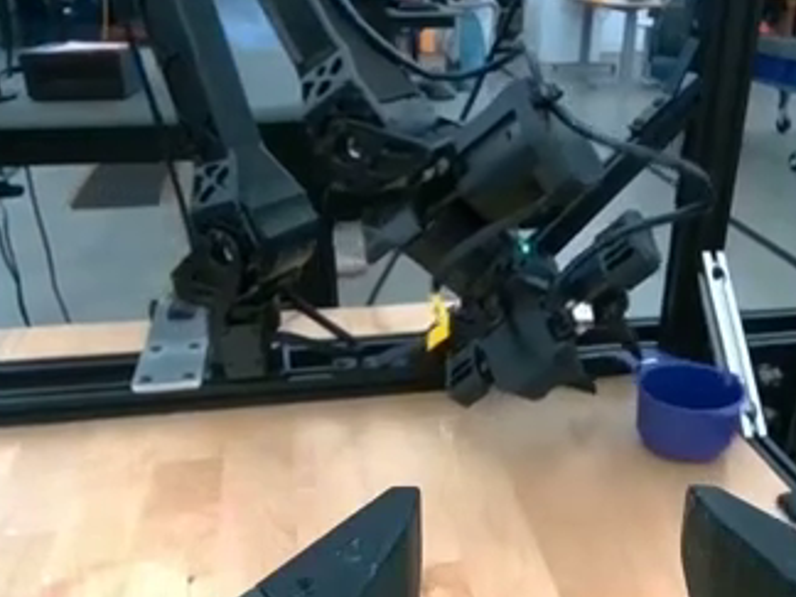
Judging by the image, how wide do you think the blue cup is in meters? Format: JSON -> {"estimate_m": 0.070}
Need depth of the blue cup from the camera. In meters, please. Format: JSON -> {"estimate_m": 0.598}
